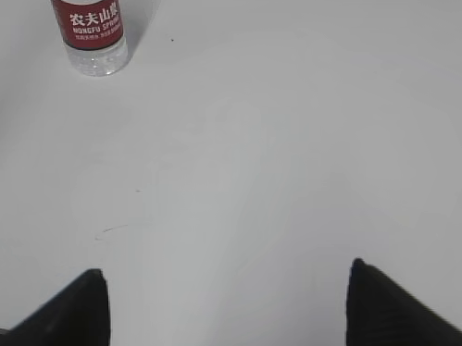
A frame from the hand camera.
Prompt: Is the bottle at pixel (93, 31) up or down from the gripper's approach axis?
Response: The gripper should go up.

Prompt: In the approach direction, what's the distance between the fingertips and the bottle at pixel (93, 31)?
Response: About 38.9 centimetres.

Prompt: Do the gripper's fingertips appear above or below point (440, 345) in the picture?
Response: In the picture, the gripper's fingertips are above point (440, 345).

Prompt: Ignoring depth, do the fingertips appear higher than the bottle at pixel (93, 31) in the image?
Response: No.

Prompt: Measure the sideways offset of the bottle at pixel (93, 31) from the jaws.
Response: 12.8 centimetres to the left, roughly.

